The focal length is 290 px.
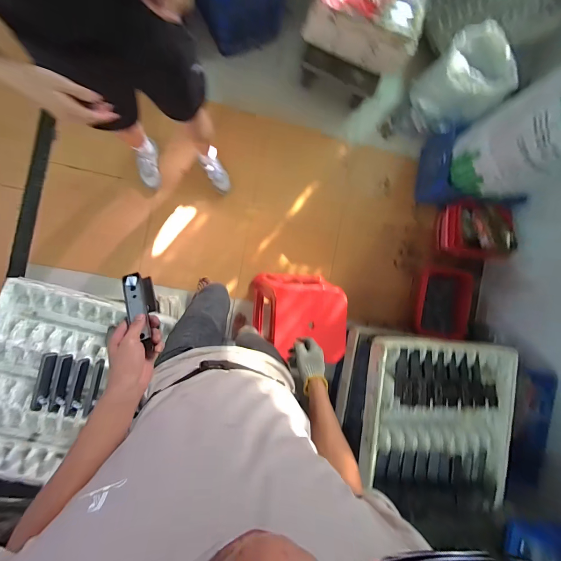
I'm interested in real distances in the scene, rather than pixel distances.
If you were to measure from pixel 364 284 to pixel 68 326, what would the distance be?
1.411 meters

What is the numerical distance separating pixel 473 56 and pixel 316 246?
1.042 metres

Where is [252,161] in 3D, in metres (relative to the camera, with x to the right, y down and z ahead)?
(-0.143, -0.609, 1.478)

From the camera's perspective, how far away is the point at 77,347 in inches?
33.47

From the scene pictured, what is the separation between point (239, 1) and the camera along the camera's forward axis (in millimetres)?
1257

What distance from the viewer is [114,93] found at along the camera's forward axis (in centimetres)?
77.5

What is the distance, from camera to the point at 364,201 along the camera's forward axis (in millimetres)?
1650

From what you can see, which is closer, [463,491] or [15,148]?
[463,491]

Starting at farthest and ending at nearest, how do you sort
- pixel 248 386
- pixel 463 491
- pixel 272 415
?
pixel 463 491 > pixel 248 386 > pixel 272 415

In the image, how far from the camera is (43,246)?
131.8 cm

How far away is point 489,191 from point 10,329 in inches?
73.45

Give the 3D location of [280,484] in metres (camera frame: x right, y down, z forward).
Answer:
(0.000, 0.197, 0.277)

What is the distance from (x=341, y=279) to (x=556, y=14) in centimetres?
153.2

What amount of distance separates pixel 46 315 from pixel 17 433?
34.0cm

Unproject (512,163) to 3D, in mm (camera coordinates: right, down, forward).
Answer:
(928, -469, 1153)

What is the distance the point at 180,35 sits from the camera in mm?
723

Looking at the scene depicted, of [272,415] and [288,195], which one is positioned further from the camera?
[288,195]

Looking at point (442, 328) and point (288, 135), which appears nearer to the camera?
point (288, 135)

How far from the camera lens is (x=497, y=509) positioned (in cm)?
97.5

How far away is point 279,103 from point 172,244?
99.2cm

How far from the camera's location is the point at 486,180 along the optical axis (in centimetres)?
128.5

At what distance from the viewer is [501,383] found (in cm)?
100.6

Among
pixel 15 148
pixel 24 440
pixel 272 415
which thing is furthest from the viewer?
pixel 15 148
